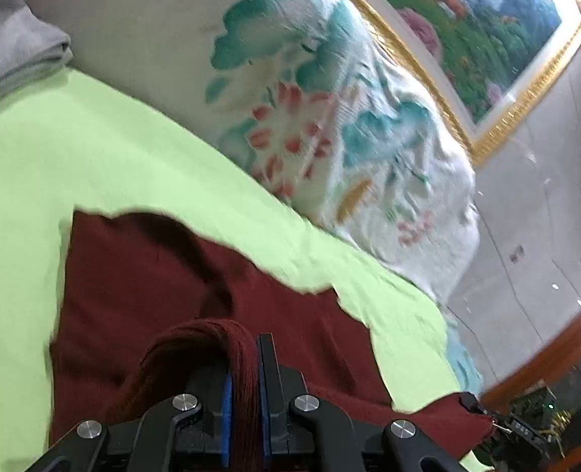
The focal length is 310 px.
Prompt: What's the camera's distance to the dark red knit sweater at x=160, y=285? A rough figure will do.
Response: 29 cm, roughly.

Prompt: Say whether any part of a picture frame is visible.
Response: Yes, a gold-coloured one.

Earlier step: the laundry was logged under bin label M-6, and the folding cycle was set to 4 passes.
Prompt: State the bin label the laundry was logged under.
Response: M-6

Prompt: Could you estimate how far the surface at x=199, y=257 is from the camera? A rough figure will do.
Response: It's 34 cm away.

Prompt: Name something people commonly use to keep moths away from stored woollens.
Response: Cedar blocks

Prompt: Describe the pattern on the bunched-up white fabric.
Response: It has a floral print with teal and red shapes on a white background.

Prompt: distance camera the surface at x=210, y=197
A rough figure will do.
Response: Looks like 46 cm.

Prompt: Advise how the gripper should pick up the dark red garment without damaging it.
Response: Pinch a fold gently and lift slowly.

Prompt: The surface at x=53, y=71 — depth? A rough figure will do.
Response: Depth: 32 cm.

